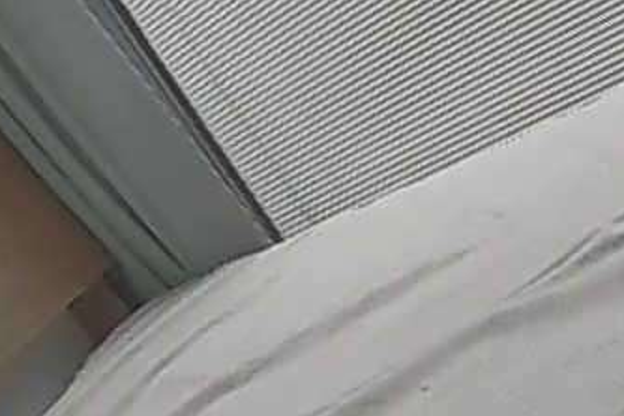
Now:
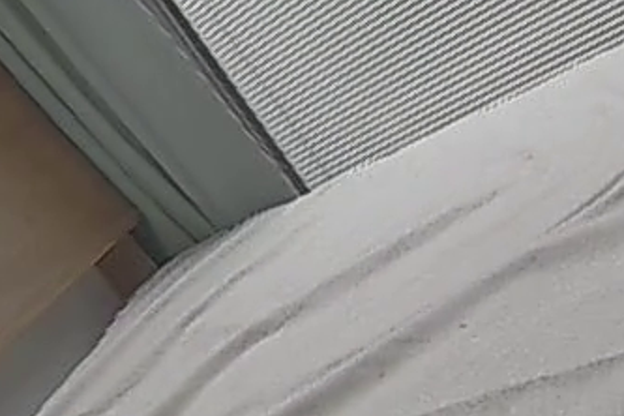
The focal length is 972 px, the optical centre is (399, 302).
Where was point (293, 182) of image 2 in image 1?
[266, 232]
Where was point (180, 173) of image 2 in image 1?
[154, 219]
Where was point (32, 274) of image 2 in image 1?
[4, 317]
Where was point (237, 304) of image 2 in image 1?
[206, 353]
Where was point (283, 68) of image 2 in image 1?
[260, 115]
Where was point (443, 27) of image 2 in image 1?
[418, 78]
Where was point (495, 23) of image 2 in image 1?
[470, 76]
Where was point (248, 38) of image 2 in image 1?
[225, 84]
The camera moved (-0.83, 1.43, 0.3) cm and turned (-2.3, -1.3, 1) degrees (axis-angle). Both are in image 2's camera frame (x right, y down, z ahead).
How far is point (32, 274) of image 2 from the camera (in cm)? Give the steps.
In image 1: (4, 317)
Lens distortion: too large to triangulate
Depth ≈ 136.4 cm
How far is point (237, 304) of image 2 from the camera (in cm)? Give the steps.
In image 1: (206, 353)
Lens distortion: small
With the camera's turn undone = (206, 353) rotated by (2.3, 1.3, -1) degrees = (230, 317)
Shift in y = 317 - 304 = 13 px
Pixels from centre = 317 - 302 = 15 px
Depth = (focal length × move down - pixels from centre × move ahead) / shift = (972 × 1.43 - 15 × 0.3) / 13 = (1389.96 - 4.5) / 13 = 1385.46 / 13 = 106.6 cm
